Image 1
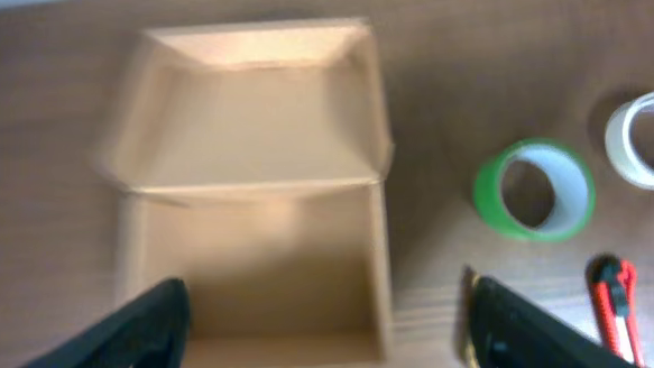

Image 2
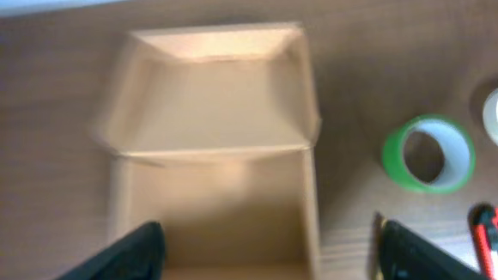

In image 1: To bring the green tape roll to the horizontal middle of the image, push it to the left.
